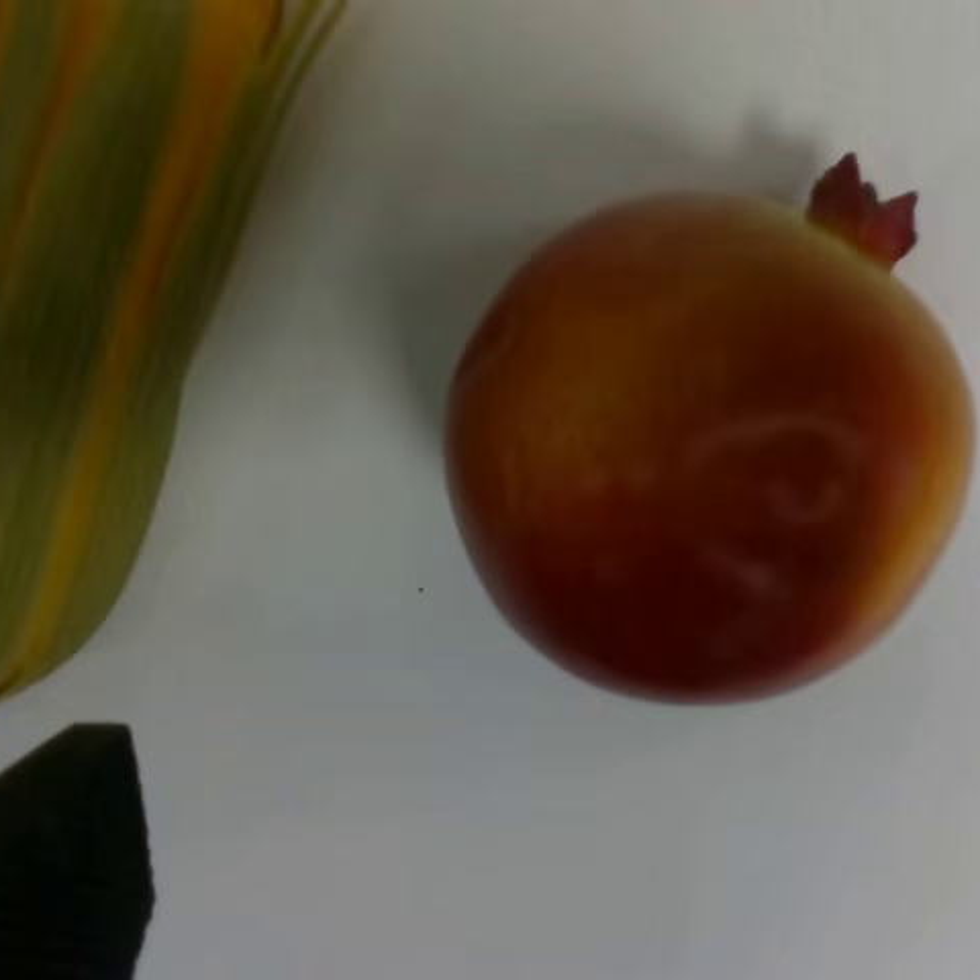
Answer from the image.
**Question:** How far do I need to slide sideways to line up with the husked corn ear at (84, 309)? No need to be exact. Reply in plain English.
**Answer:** I'd say 8 cm left.

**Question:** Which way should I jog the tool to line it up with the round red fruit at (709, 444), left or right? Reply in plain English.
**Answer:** Right, that's it.

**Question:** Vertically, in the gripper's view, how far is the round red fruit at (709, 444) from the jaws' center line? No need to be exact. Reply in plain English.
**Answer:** Offset is 2 cm up.

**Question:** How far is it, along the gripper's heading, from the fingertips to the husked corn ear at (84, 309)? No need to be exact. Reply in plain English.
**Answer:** I'd say 9 cm.

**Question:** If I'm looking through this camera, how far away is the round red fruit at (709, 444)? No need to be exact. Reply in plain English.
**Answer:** Roughly 15 cm from the viewpoint.

